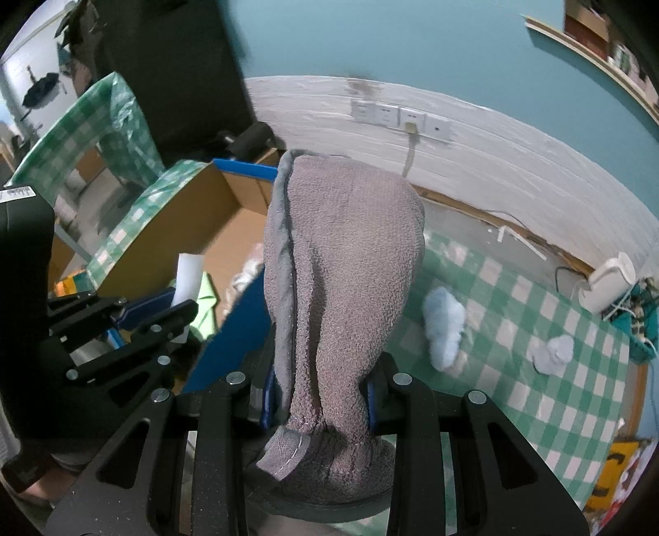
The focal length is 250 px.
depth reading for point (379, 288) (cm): 9.4
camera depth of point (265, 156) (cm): 100.7
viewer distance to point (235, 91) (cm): 84.7
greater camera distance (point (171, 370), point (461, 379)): point (461, 379)
